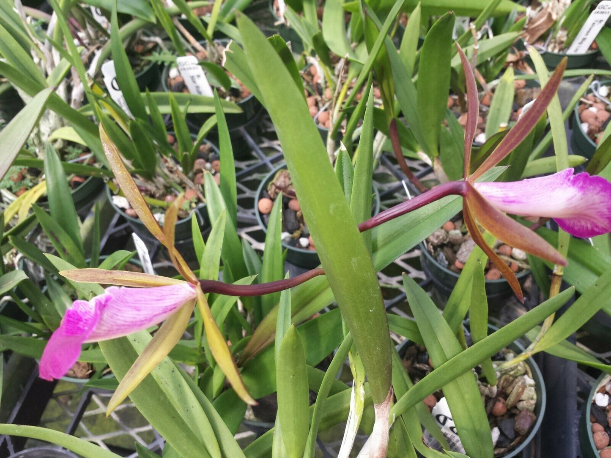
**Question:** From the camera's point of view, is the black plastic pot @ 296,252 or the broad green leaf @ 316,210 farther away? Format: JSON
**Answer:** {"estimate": "black plastic pot"}

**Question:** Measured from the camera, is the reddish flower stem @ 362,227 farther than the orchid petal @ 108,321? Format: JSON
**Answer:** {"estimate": true}

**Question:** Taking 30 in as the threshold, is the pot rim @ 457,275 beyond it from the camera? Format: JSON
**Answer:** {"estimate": false}

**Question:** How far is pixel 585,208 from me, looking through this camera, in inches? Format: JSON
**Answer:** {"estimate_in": 9.3}

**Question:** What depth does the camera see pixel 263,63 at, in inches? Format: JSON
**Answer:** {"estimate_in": 7.7}

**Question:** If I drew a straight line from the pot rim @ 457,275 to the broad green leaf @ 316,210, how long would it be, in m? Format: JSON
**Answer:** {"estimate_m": 0.292}

